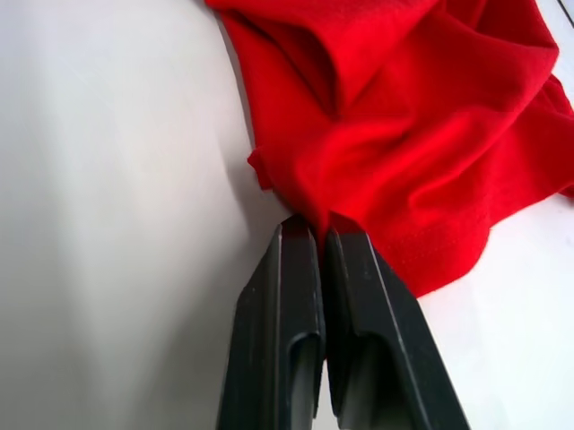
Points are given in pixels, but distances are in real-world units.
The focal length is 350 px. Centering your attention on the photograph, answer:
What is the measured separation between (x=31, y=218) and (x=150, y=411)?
51 mm

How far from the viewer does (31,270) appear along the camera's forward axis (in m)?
0.08

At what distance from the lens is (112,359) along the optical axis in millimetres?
75

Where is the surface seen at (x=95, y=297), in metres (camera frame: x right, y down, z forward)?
(-0.043, 0.019, 0.078)

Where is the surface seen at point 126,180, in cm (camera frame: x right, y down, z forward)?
(-4.2, -0.8, 9.0)

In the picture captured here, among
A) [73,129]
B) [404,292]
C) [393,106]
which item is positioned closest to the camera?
[404,292]

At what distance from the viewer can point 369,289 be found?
6.4cm

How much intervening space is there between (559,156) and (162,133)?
6.12 inches

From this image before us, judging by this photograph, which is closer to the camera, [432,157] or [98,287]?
[98,287]

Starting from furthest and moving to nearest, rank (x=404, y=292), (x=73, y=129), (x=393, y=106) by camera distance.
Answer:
(x=393, y=106)
(x=73, y=129)
(x=404, y=292)

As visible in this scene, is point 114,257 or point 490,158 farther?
point 490,158

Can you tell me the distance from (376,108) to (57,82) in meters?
0.10

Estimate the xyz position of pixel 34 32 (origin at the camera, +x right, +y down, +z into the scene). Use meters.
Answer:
(-0.068, -0.048, 0.093)

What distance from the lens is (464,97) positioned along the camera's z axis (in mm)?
131

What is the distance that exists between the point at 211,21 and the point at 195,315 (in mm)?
102

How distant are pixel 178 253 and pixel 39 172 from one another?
0.125ft

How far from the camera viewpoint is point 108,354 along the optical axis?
0.07 metres

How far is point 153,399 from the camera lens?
0.246 feet

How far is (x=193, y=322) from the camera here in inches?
3.31

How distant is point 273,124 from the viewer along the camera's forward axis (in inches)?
4.24

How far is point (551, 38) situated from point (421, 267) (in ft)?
0.42

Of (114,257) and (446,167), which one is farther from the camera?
(446,167)

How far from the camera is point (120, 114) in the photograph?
3.80 inches
